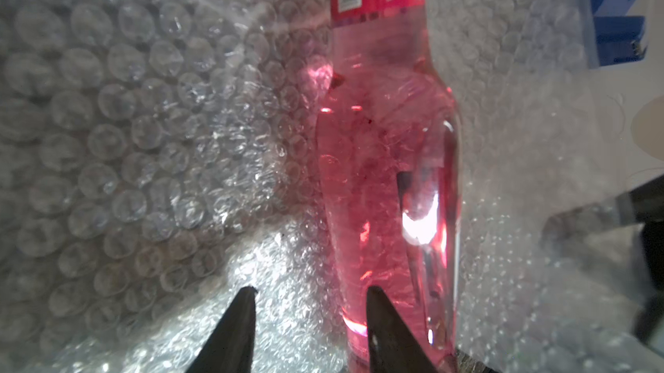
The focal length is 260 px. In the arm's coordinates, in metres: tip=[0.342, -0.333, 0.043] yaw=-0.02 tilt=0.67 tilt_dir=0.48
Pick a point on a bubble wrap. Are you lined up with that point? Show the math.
Bubble wrap: pixel (134, 72)
Spot straight below the gripper: (273, 263)
Offset right in the picture ≈ -0.046 m
Offset up in the picture ≈ 0.075 m
Picture right, in the arm's axes = (cos(yaw), sin(yaw)) = (cos(-0.02), sin(-0.02)) = (1.000, -0.020)
Picture up, in the arm's axes = (-sin(yaw), cos(yaw)) = (0.020, 1.000)
Move = offset right * picture right + offset up * picture up = -0.046 * (1.000, -0.020) + 0.075 * (0.020, 1.000) = (-0.044, 0.076) m
New position = tip + move = (0.342, -0.333) + (-0.044, 0.076) = (0.298, -0.257) m
Length of the move = sqrt((-0.044)^2 + 0.076^2) = 0.088 m
Lined up (within 0.02 m)? 0.088 >= 0.02, so no
